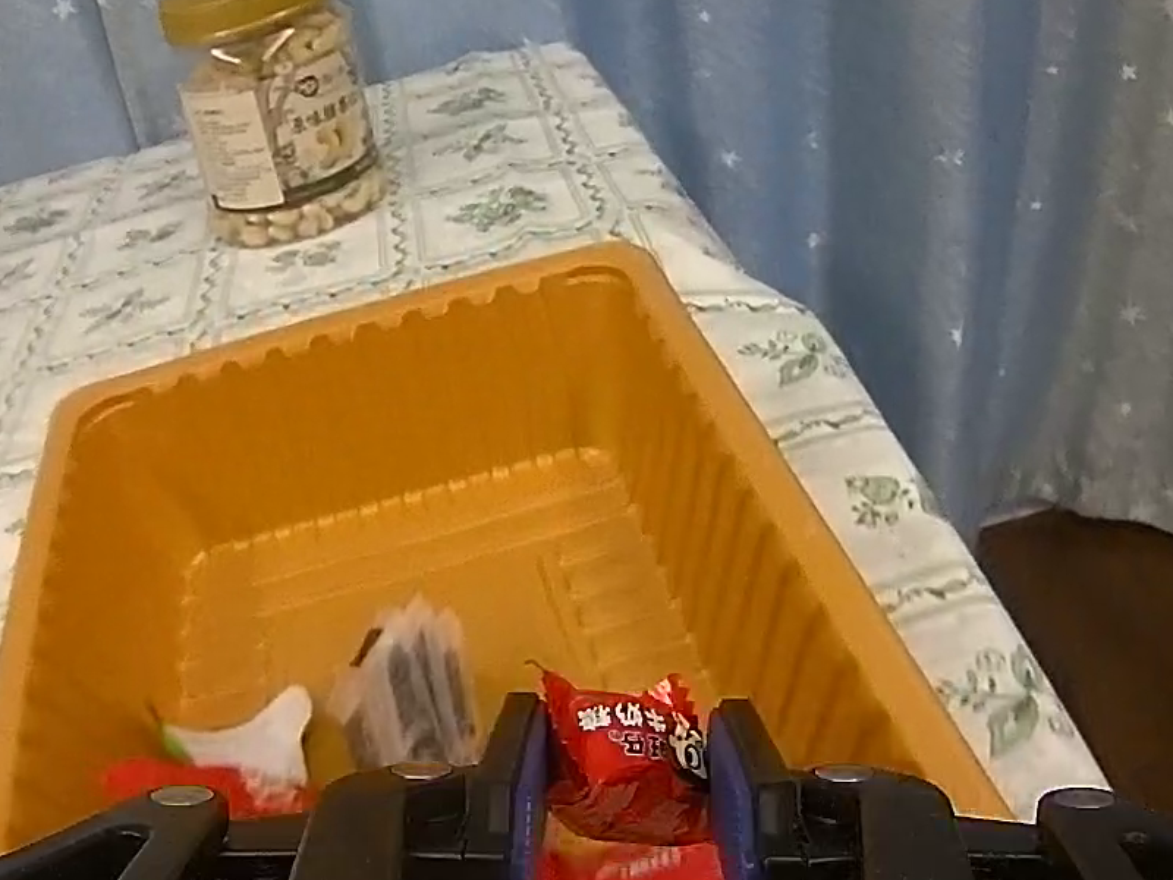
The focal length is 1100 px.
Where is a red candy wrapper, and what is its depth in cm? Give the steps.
Location: (626, 781)
Edge pixels: (624, 694), (624, 841)
Span in pixels = 841 − 694 = 147 px
Actual span ≈ 1.9 cm
Depth = focal length × actual span ÷ span in pixels = 1100 × 1.9 ÷ 147 = 14.2 cm
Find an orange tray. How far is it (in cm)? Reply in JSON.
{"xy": [528, 443], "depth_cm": 38.6}
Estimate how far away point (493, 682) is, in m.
0.316
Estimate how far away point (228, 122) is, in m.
0.510
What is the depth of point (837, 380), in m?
0.406
